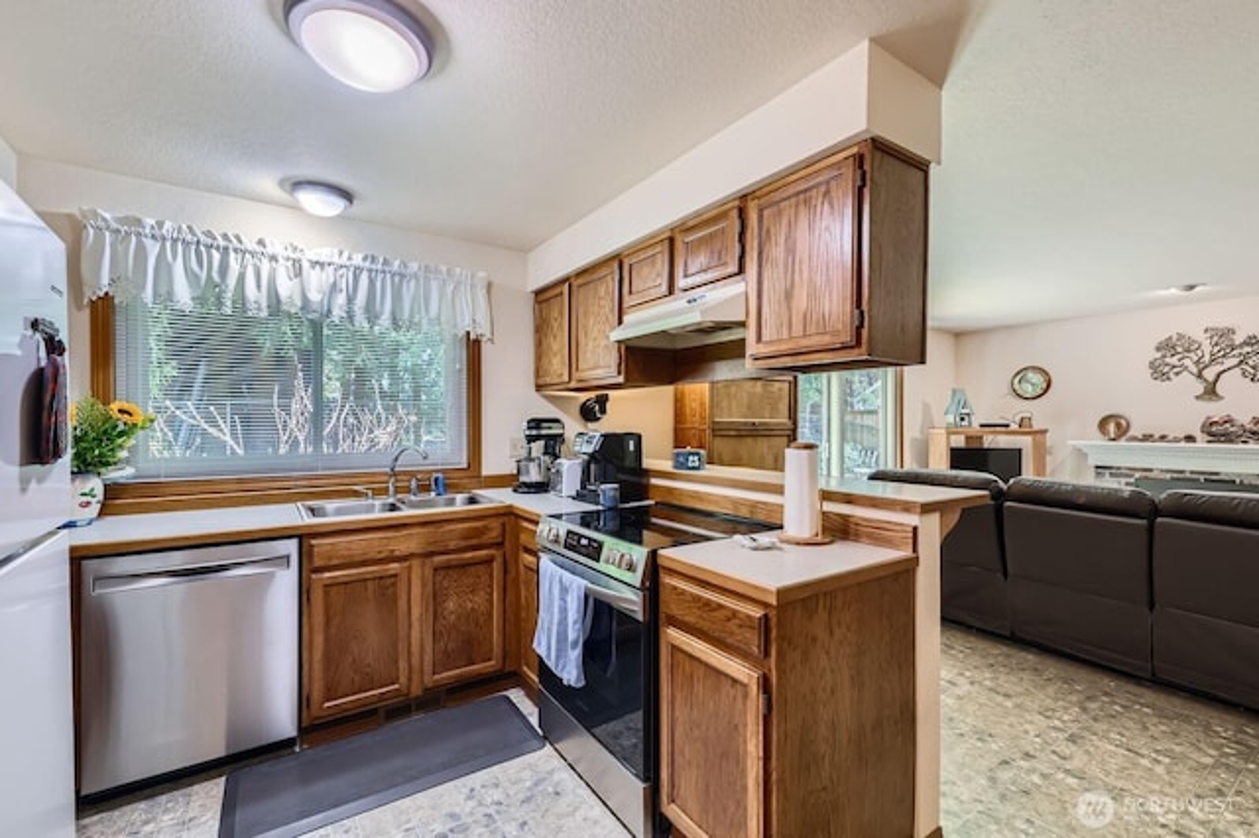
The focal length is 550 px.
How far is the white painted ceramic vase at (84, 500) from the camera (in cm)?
213.9
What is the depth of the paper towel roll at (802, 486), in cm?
177.7
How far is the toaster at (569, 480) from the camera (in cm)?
297.5
